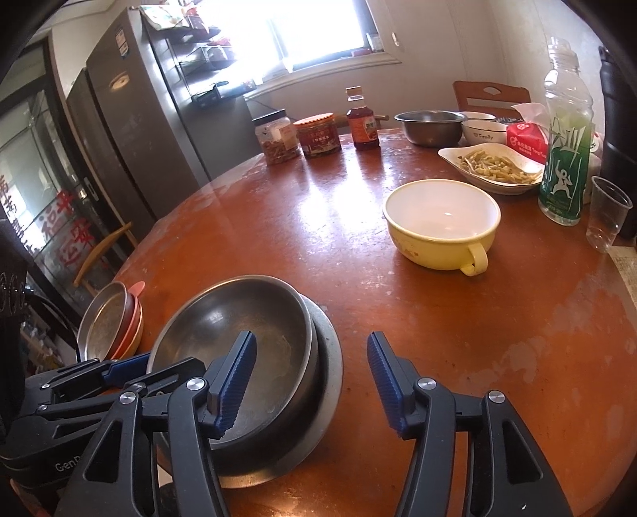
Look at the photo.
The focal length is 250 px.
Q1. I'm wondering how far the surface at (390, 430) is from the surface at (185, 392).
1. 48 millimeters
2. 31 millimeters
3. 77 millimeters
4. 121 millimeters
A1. 4

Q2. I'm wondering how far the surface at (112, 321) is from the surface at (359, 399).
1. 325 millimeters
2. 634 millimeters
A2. 1

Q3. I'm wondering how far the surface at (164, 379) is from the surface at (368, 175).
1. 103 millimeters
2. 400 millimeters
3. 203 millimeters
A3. 2

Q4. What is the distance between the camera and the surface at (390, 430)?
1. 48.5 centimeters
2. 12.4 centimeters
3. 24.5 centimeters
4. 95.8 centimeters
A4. 2

